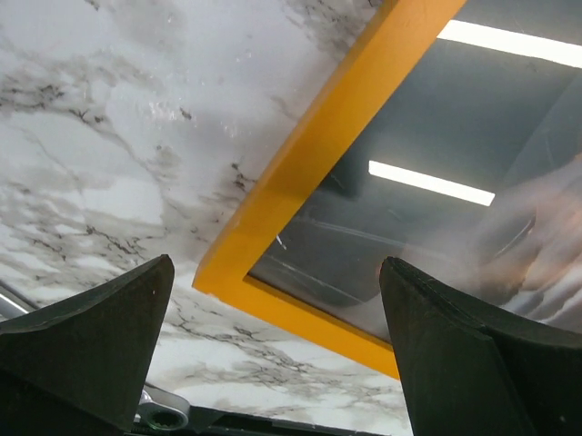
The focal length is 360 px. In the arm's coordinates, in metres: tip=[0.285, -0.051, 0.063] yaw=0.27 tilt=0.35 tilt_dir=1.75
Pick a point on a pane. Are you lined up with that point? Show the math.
Pane: at (482, 118)
Where the gripper would land: (278, 223)
Error right in the image ~ 0.098 m
Error up in the image ~ 0.050 m
Image right, in the arm's axes = (cos(yaw), sin(yaw)) = (cos(0.27), sin(0.27)) = (0.964, 0.267)
Image up, in the arm's axes = (-sin(yaw), cos(yaw)) = (-0.267, 0.964)
Move = error right * image right + error up * image up = 0.098 * (0.964, 0.267) + 0.050 * (-0.267, 0.964) = (0.081, 0.074) m
Goal = tip + move = (0.285, -0.051) + (0.081, 0.074) = (0.366, 0.023) m
Length of the move = sqrt(0.081**2 + 0.074**2) = 0.110 m
Lined up (within 0.02 m)? 0.110 >= 0.02, so no
